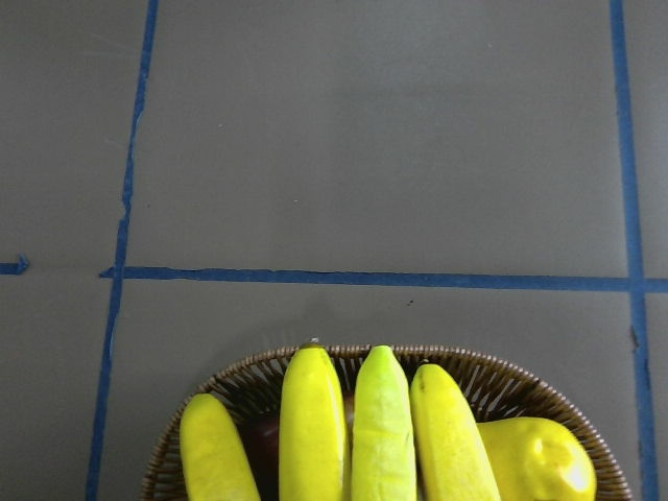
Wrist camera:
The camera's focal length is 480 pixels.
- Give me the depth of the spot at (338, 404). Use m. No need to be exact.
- 0.27 meters from the camera.
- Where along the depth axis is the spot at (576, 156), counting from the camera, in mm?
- I'd say 365 millimeters.
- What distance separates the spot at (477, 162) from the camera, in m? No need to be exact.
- Roughly 0.38 meters.
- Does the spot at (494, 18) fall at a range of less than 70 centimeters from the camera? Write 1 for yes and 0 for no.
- 1
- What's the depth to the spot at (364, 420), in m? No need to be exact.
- 0.26 meters, roughly.
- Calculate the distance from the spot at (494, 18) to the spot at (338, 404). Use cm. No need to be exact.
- They're about 33 centimeters apart.
